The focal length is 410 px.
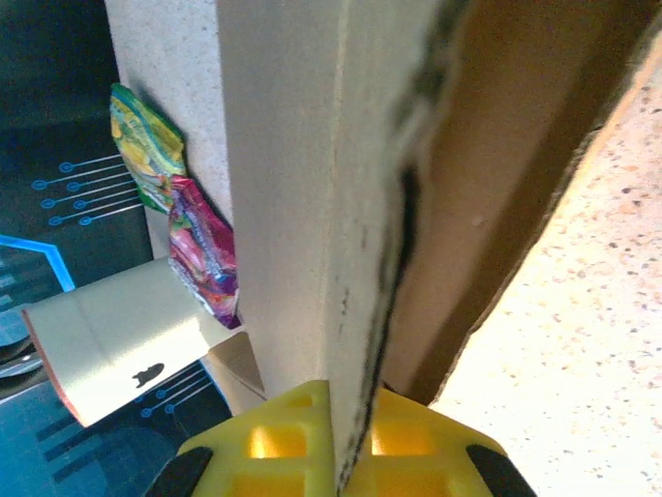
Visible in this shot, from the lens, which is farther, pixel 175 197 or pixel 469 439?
pixel 175 197

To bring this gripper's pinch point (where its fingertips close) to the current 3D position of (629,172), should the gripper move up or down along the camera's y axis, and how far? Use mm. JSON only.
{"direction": "up", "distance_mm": 62}

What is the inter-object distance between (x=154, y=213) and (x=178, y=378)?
400 millimetres

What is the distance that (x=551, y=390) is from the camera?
7.63 inches

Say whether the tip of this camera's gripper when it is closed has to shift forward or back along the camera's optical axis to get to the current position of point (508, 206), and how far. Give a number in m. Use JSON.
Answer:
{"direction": "forward", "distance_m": 0.074}

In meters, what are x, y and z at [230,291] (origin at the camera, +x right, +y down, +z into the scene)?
(-0.112, 0.042, 0.444)

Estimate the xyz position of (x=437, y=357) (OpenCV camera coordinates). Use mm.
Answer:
(62, 62, 240)

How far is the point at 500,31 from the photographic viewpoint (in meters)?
0.135

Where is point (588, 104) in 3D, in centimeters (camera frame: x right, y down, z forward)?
(8.5, -4.9, 13.3)

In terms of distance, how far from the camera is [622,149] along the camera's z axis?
0.438 ft

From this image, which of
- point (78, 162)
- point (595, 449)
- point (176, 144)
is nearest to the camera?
point (595, 449)

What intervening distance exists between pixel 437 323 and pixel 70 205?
619mm

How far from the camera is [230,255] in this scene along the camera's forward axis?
1.315ft

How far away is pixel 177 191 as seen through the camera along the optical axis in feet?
1.426

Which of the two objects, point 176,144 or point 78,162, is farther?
point 78,162

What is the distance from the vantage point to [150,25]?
37.4 centimetres

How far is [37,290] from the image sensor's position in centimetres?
69.0

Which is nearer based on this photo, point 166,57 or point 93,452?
point 166,57

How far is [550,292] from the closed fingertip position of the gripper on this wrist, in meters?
0.124

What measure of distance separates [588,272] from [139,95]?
1.624ft

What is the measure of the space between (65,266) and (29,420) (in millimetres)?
314

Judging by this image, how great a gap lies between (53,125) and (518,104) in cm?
58.7

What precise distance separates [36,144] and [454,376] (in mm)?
585

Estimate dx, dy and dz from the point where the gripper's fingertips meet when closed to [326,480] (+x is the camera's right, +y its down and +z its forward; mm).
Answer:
(-2, -3, -37)

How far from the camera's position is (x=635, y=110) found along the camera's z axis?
12.7cm

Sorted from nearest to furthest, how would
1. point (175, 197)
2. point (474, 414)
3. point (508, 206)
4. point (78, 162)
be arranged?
point (508, 206) < point (474, 414) < point (175, 197) < point (78, 162)

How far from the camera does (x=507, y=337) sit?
0.201 m
